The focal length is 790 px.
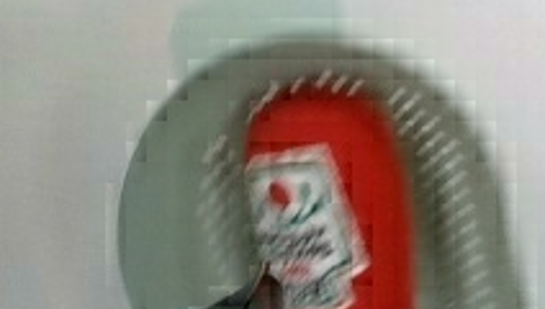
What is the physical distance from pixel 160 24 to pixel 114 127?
5.4 centimetres

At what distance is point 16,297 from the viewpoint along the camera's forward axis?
37.0 cm

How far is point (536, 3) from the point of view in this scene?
0.38 metres

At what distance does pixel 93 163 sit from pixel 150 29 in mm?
69

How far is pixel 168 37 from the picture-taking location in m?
0.38

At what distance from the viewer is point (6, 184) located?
0.37 meters

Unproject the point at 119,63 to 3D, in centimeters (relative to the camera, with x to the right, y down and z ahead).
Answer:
(-7.2, -4.3, 38.0)

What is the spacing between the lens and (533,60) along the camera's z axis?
0.38m

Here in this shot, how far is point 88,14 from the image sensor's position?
1.249 feet

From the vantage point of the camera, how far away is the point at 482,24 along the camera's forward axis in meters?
0.38

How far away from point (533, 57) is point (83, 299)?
0.800 feet

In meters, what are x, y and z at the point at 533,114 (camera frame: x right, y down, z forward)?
(0.128, -0.020, 0.384)

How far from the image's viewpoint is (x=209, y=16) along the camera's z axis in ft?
1.25

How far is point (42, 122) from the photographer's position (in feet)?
1.23

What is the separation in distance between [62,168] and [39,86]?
1.57 inches

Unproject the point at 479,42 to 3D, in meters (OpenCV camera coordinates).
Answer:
(0.101, -0.055, 0.383)
